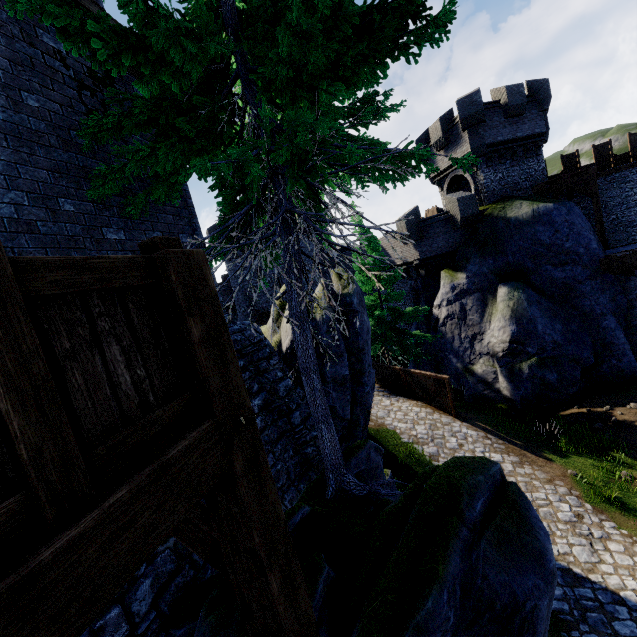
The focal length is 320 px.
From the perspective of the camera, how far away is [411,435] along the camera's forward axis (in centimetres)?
1354

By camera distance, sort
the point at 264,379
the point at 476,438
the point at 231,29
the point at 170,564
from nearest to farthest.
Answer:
the point at 170,564
the point at 231,29
the point at 264,379
the point at 476,438

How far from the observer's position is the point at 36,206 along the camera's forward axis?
432 centimetres

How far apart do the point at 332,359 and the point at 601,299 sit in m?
17.0

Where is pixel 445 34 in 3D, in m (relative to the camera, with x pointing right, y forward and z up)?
(1.40, 3.51, 3.13)

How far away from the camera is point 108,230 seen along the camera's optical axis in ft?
17.3

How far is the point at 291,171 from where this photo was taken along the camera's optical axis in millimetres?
3520

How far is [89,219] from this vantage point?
4980mm

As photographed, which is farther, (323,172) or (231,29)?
(231,29)

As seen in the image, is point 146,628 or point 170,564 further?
point 170,564

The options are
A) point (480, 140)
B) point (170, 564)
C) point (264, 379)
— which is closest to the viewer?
point (170, 564)

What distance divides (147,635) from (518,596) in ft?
13.3

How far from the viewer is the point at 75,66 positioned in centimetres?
532

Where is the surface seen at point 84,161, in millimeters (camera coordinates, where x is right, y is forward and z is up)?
(-3760, 5109, 2515)

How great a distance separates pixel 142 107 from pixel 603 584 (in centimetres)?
1354

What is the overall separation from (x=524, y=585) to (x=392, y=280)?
17.0 metres

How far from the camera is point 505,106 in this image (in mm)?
20031

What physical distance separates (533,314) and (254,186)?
17.1 meters

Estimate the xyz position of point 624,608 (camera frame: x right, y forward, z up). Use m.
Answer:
(6.81, 7.08, -6.45)

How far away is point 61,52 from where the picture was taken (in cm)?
514

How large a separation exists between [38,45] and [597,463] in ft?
59.0

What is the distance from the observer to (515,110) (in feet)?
65.8

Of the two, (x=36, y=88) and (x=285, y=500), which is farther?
(x=285, y=500)
